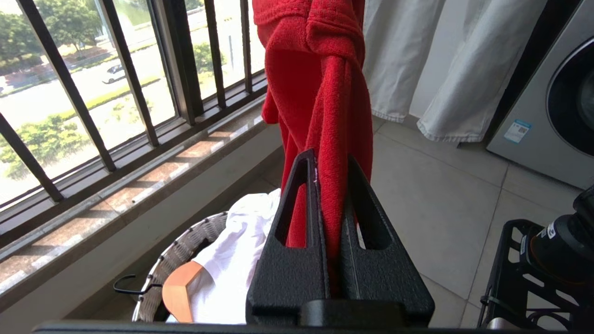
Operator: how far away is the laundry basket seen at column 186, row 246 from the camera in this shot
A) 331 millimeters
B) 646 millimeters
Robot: B
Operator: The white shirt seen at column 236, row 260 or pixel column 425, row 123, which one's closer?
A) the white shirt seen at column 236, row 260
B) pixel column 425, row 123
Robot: A
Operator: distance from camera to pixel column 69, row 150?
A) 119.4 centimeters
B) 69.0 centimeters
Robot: B
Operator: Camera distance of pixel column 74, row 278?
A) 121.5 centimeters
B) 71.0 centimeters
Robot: B
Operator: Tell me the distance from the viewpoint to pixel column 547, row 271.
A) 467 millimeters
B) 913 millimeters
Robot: A
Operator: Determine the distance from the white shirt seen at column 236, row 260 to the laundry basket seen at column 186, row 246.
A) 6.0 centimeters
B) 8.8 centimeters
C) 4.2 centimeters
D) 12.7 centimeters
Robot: D
